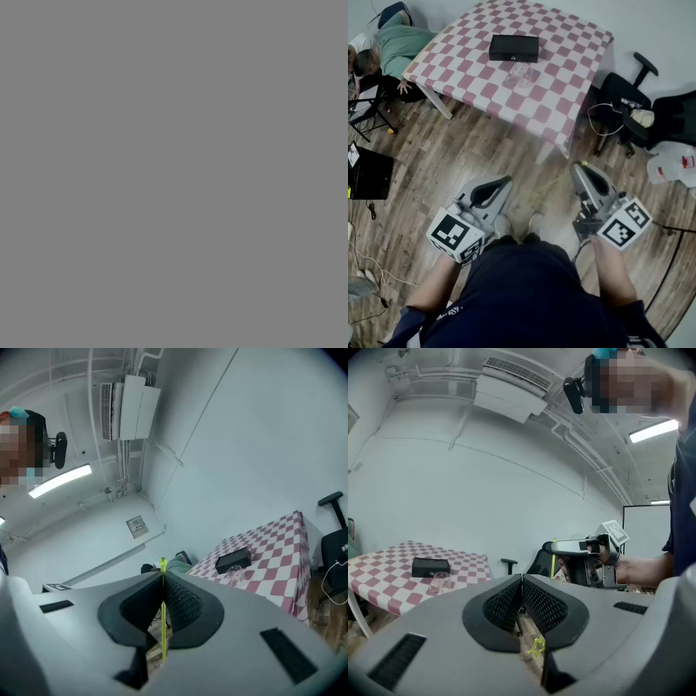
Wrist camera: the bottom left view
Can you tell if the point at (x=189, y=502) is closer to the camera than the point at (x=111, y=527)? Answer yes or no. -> Yes.
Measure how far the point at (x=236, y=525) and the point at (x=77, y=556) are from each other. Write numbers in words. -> Three hundred forty centimetres.
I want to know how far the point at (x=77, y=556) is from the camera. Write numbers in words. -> One hundred ninety-one centimetres.
